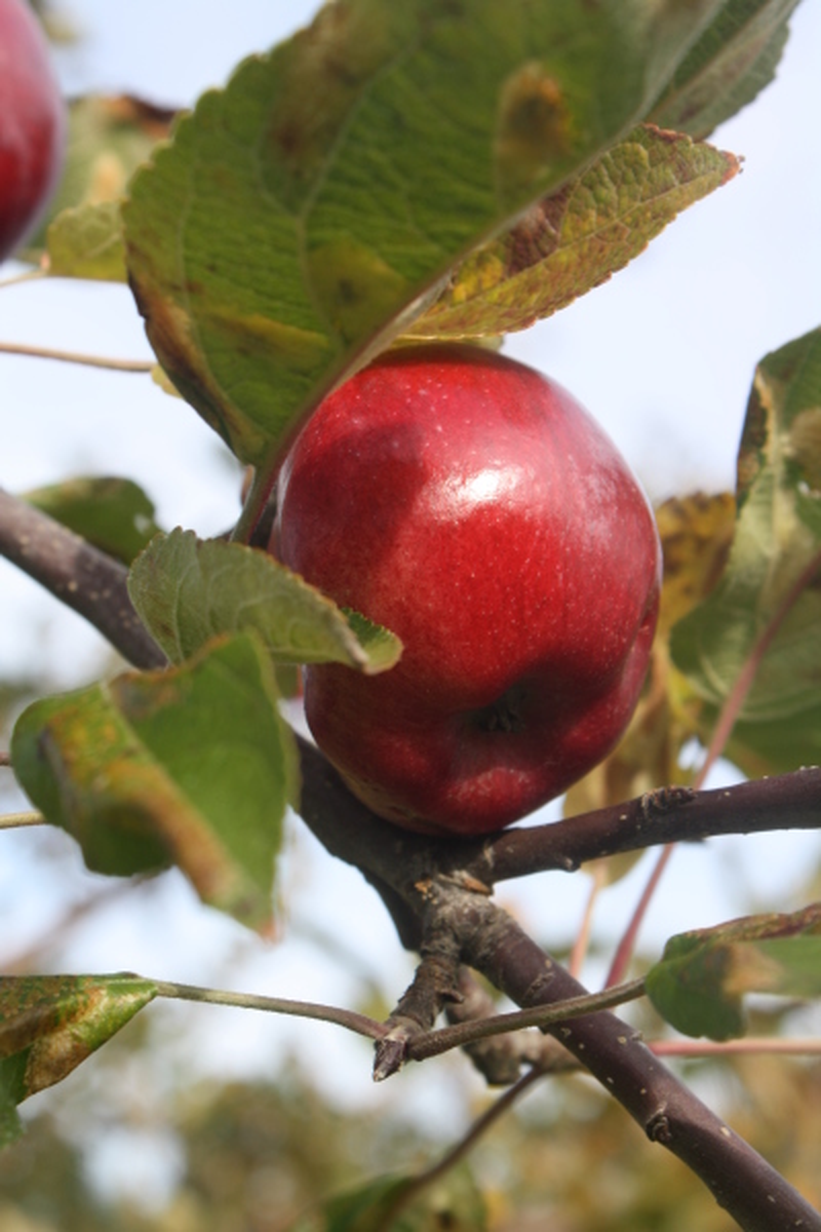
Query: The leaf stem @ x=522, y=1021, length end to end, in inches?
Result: My estimate is 1.3 in.
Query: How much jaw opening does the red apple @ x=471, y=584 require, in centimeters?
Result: 5.7 cm, roughly.
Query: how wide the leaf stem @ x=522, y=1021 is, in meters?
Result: I'd say 0.002 m.
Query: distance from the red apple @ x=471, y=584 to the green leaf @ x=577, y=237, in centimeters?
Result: My estimate is 5.3 cm.
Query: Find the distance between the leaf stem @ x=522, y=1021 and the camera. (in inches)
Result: It's 9.9 in away.
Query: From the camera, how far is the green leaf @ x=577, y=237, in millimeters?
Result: The depth is 266 mm.
